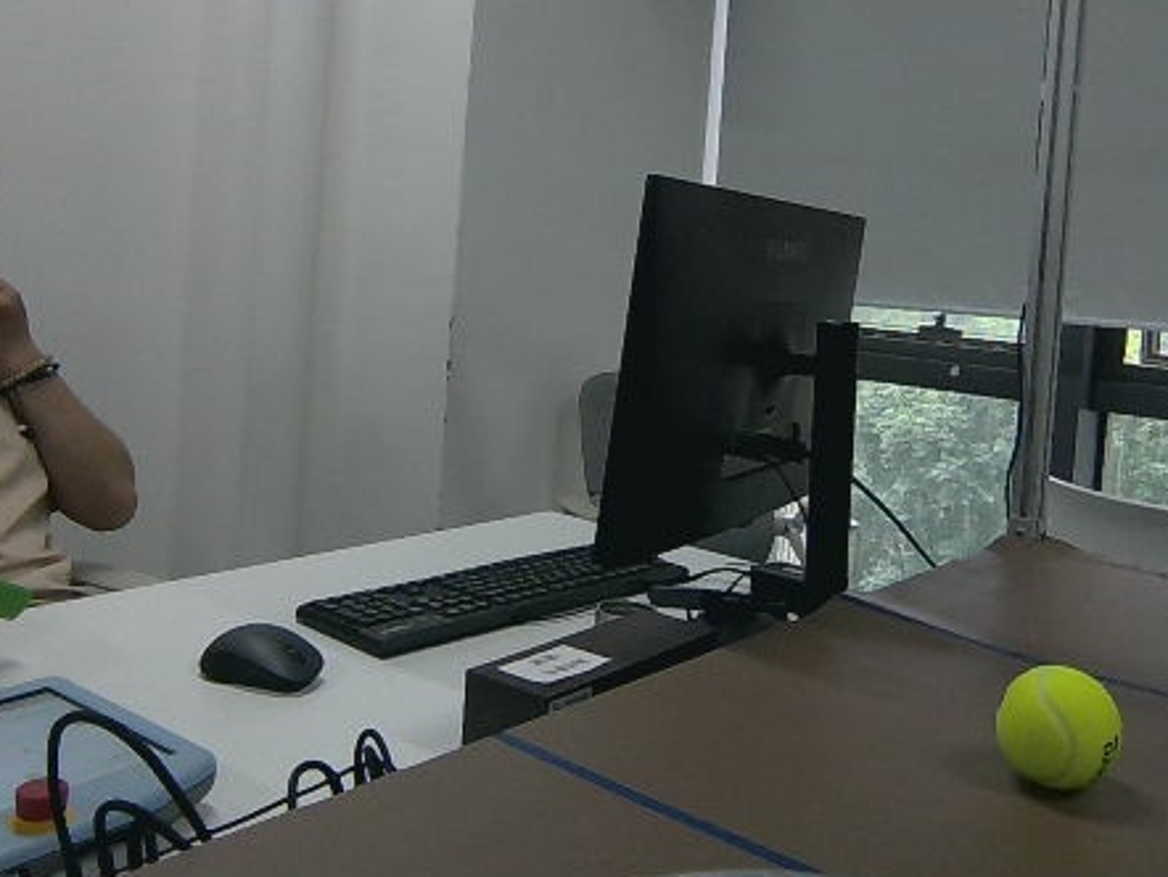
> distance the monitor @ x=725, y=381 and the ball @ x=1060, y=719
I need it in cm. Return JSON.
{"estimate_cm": 48.3}
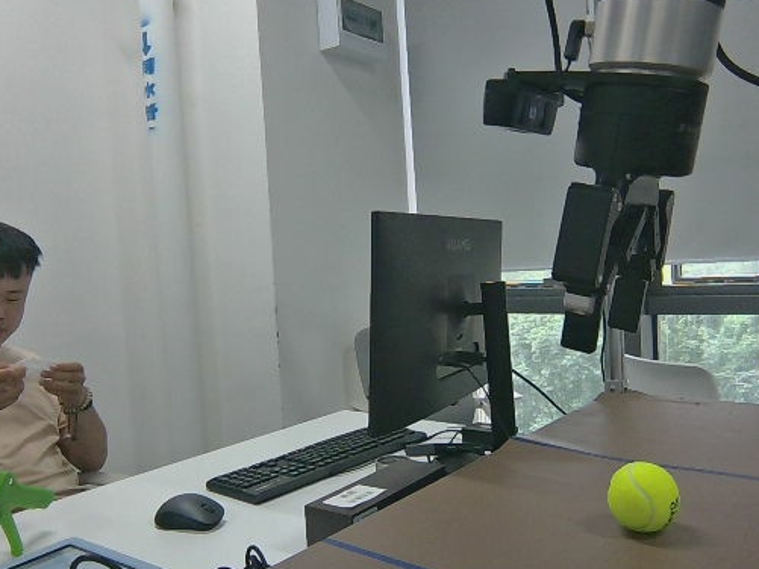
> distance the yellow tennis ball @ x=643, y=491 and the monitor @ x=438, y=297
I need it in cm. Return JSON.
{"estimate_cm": 50.7}
